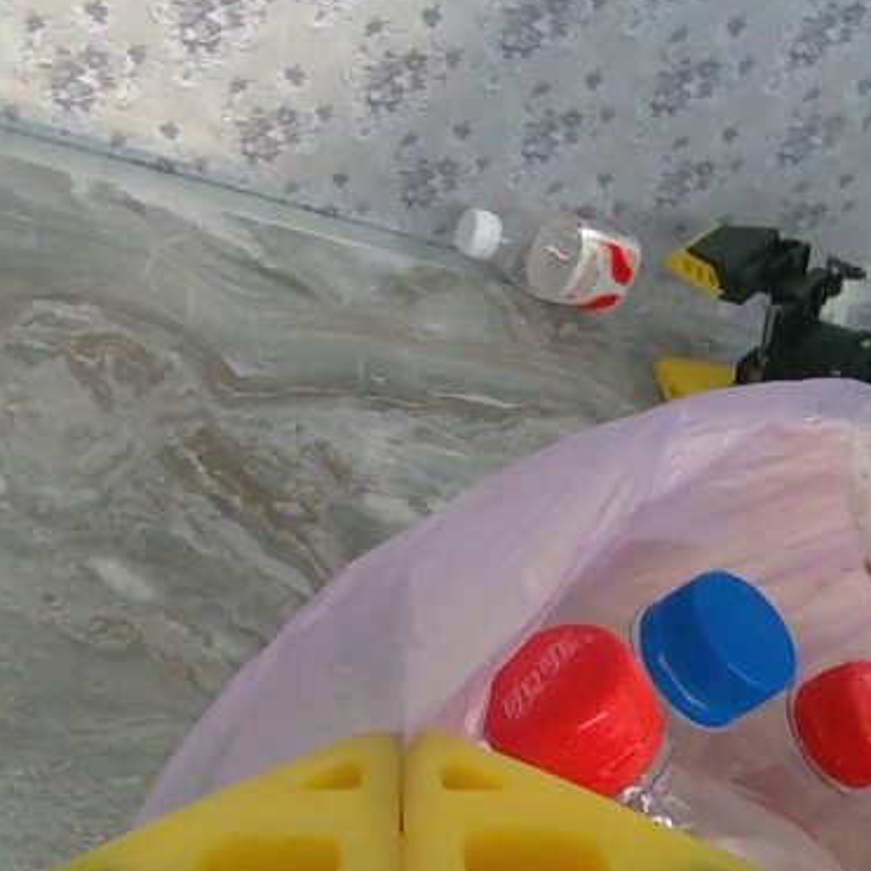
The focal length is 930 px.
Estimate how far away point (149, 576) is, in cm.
43.0
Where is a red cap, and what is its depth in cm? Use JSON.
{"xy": [853, 712], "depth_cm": 17.1}
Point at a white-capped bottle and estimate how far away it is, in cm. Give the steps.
Position in the image: (583, 266)
Edges: (457, 225), (633, 283)
Size in the image = √((633 - 457)² + (283 - 225)²) = 185 px
Physical size ≈ 13.5 cm
Distance from the camera = focal length × physical size / size in the image = 930 × 13.5 / 185 = 67.9 cm
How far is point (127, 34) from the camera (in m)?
0.511
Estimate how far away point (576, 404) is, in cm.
63.1
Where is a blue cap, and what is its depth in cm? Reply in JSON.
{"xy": [712, 642], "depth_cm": 17.0}
